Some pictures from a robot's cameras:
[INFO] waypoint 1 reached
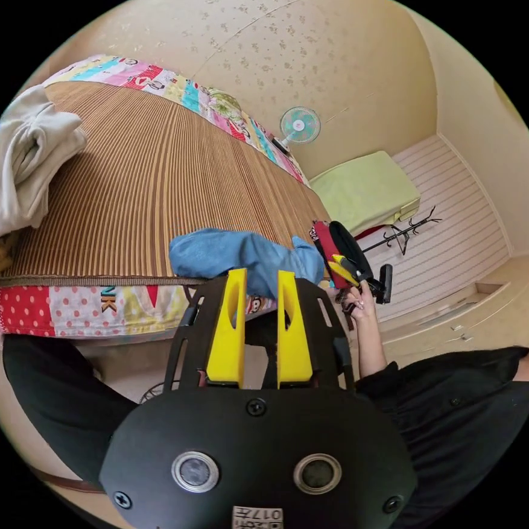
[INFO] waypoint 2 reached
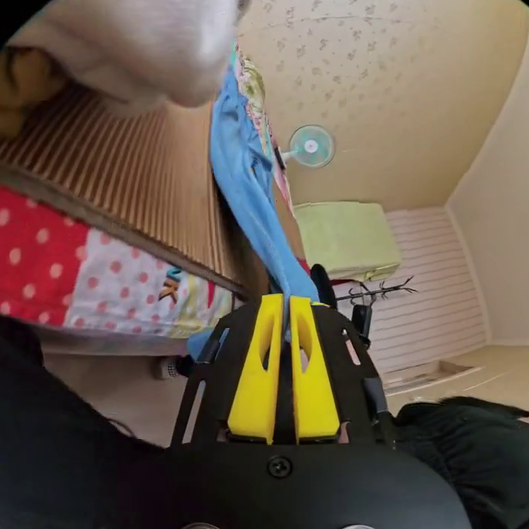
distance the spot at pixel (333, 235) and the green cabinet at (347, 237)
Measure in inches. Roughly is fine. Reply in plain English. Measured in 3D, the distance from the spot at pixel (333, 235) to the green cabinet at (347, 237) is 7 inches.
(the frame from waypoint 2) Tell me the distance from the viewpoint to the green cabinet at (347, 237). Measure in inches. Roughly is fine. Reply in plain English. Along the camera's viewing axis, the green cabinet at (347, 237) is 109 inches out.
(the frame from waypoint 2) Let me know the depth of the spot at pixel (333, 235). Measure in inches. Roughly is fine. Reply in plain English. The estimated depth of the spot at pixel (333, 235) from the camera is 110 inches.
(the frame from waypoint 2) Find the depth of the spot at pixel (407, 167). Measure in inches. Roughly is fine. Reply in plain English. The estimated depth of the spot at pixel (407, 167) from the camera is 89 inches.
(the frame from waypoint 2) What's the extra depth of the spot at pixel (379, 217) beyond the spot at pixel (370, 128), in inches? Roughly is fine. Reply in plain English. The depth of the spot at pixel (379, 217) minus the depth of the spot at pixel (370, 128) comes out to 39 inches.
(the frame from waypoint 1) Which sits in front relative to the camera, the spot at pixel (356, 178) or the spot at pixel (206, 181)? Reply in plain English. Depth-wise, of the spot at pixel (356, 178) and the spot at pixel (206, 181), the nearer is the spot at pixel (206, 181).
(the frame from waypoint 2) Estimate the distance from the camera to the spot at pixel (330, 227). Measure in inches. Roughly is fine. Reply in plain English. From where the picture was taken, the spot at pixel (330, 227) is about 112 inches away.
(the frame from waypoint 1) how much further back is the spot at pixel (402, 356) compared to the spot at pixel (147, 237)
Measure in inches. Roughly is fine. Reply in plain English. The depth of the spot at pixel (402, 356) minus the depth of the spot at pixel (147, 237) comes out to 33 inches.
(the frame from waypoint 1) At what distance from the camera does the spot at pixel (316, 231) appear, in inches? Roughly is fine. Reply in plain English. Measured from the camera, the spot at pixel (316, 231) is 40 inches away.
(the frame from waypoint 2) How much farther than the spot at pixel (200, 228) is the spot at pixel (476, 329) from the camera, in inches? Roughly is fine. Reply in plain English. Compared with the spot at pixel (200, 228), the spot at pixel (476, 329) is farther from the lens by 74 inches.
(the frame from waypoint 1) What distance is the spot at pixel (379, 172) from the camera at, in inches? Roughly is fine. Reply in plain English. The distance from the camera to the spot at pixel (379, 172) comes out to 79 inches.
